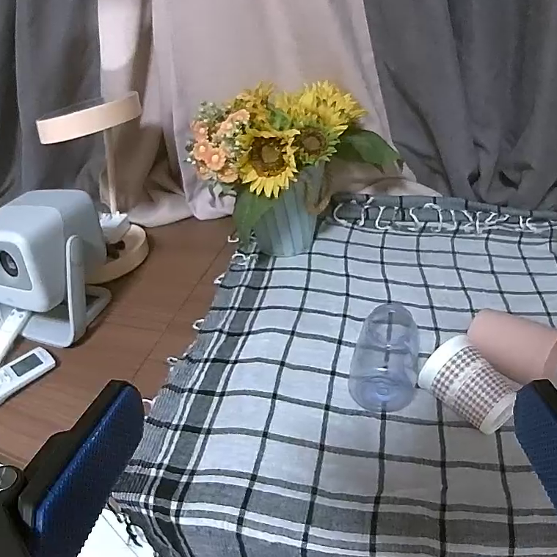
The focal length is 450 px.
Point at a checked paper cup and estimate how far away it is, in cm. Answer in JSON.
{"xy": [470, 392], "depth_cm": 41.3}
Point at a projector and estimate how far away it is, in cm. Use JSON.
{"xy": [29, 260], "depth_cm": 45.8}
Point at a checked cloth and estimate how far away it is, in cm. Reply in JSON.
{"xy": [334, 461], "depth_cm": 40.1}
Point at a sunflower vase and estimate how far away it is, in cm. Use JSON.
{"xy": [286, 227], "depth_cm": 71.3}
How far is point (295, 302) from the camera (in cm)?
63.0
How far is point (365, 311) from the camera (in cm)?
60.9
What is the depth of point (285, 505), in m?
0.357
